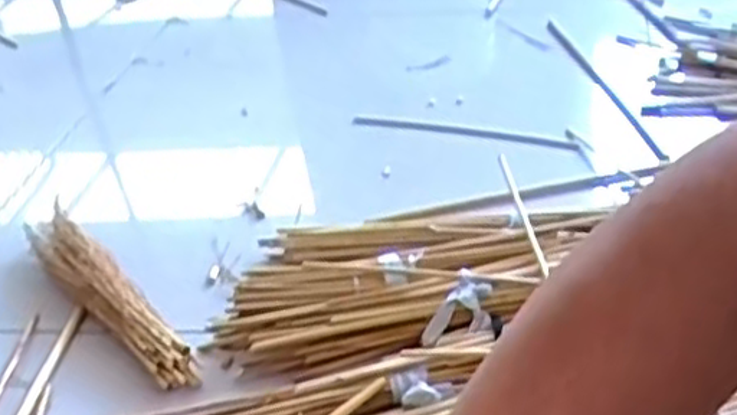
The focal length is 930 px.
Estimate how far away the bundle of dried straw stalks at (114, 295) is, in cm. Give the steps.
Edges: (38, 224), (199, 385)
Real size: about 22.9 cm
Size in the image = sqrt((199 - 38)^2 + (385 - 224)^2) = 228 px
Distance = focal length * real size / size in the image = 930 * 22.9 / 228 = 93.4 cm
